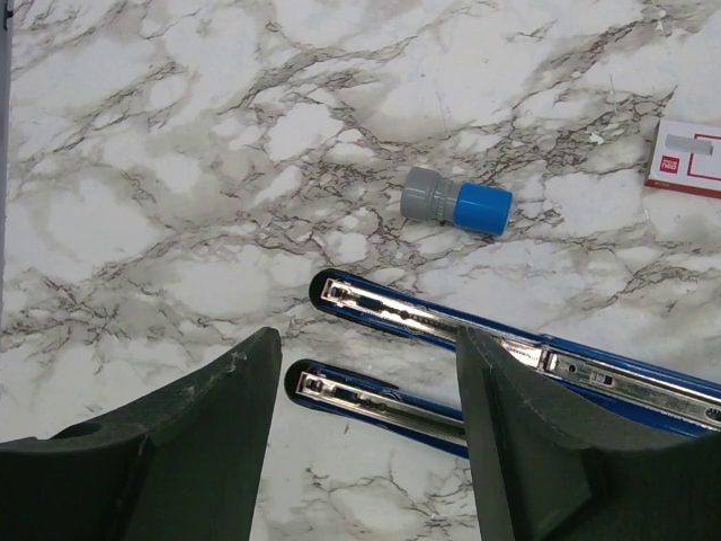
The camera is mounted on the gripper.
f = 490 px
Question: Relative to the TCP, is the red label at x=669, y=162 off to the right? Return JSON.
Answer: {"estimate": true}

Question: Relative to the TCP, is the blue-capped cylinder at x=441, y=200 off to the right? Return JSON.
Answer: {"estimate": true}

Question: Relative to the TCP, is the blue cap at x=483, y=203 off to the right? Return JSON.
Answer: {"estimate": true}

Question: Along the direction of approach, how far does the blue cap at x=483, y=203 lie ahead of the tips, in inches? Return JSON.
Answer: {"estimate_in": 5.4}

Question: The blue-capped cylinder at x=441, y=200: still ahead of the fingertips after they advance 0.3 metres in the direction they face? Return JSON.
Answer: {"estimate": false}

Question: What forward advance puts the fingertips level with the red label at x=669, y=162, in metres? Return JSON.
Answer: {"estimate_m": 0.151}

